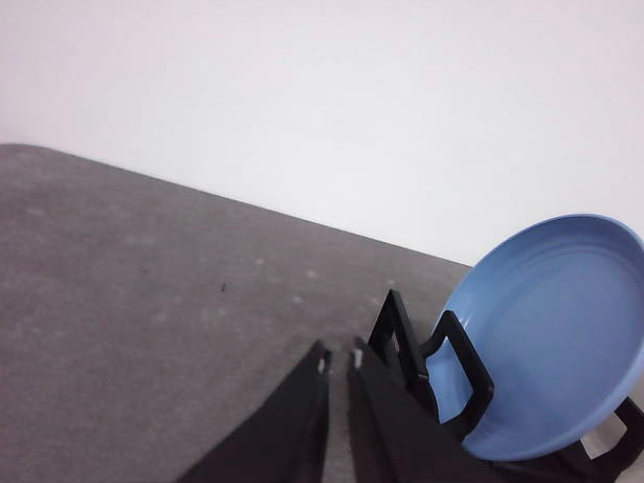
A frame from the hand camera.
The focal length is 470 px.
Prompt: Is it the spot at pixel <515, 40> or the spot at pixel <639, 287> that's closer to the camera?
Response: It's the spot at pixel <639, 287>.

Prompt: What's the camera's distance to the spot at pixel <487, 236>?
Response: Approximately 30.1 inches.

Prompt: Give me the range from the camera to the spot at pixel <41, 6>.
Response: Close to 25.2 inches.

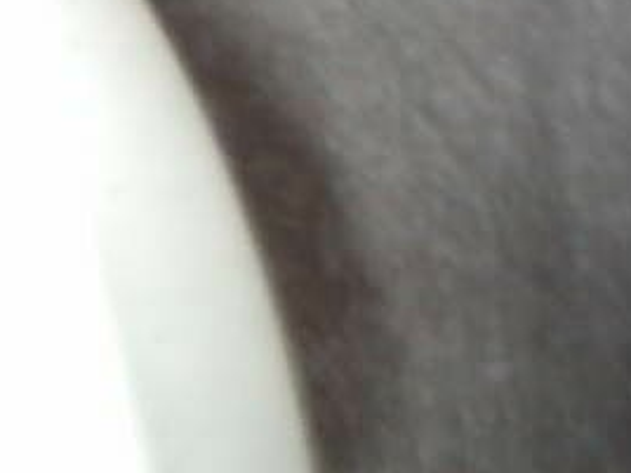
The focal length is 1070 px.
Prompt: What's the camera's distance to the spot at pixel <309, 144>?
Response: Approximately 6.1 inches.

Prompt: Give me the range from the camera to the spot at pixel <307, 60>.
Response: Close to 6.0 inches.

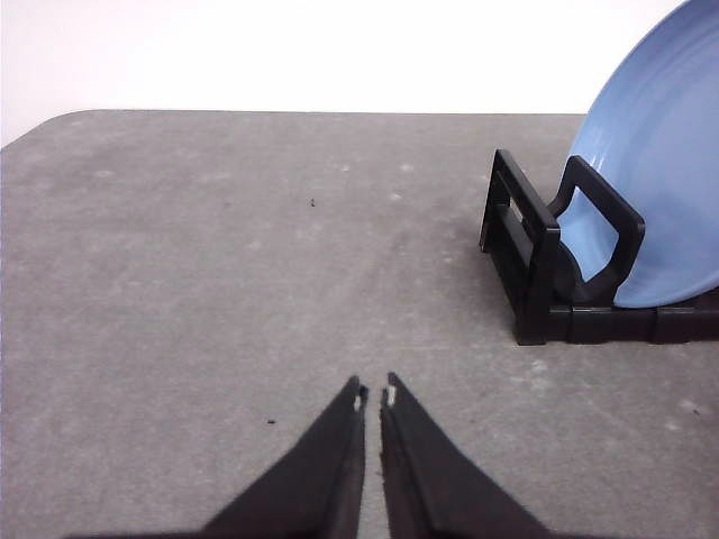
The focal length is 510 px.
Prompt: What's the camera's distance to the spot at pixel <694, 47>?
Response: Approximately 13.1 inches.

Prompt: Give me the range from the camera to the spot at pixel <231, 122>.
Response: Close to 25.9 inches.

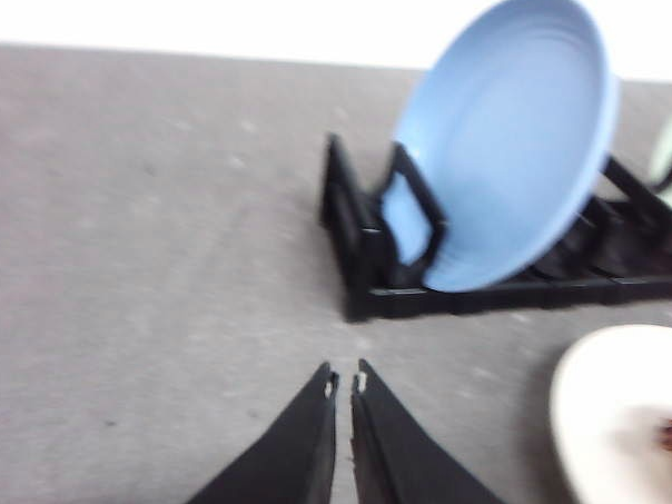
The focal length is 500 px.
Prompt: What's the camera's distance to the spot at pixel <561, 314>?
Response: Approximately 14.8 inches.

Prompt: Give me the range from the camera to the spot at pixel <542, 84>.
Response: Close to 12.9 inches.

